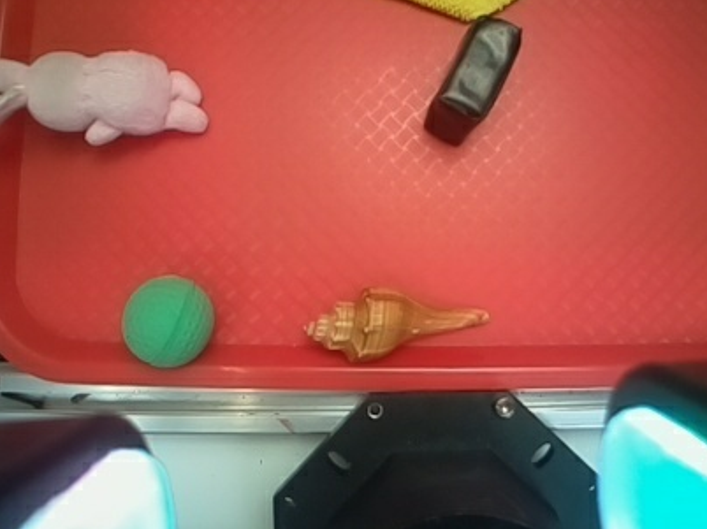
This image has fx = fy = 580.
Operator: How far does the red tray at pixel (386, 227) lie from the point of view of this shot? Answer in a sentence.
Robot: It's roughly 28.3 cm from the lens.
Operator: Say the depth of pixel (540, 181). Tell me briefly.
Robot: Roughly 27.8 cm from the viewpoint.
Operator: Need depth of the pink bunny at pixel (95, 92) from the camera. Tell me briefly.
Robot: About 25.3 cm.
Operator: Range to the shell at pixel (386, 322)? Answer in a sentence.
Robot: It's about 25.8 cm away.
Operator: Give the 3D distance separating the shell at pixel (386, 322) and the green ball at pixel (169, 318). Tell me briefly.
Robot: Around 9.4 cm.
